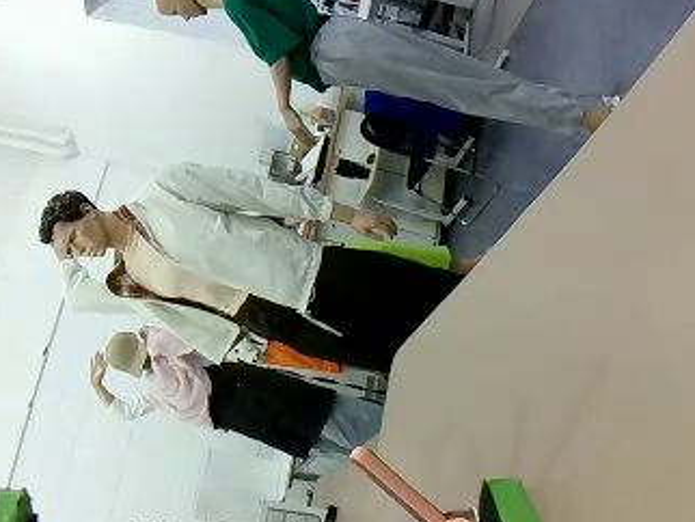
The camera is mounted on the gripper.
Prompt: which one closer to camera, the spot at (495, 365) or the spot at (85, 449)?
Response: spot at (495, 365)

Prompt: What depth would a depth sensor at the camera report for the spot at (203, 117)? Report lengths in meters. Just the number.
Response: 4.18

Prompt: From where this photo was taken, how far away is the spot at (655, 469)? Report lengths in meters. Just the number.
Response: 0.48

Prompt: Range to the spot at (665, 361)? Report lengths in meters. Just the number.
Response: 0.51

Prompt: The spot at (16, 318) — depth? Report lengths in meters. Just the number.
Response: 3.79

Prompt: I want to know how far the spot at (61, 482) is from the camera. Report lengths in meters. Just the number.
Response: 3.59

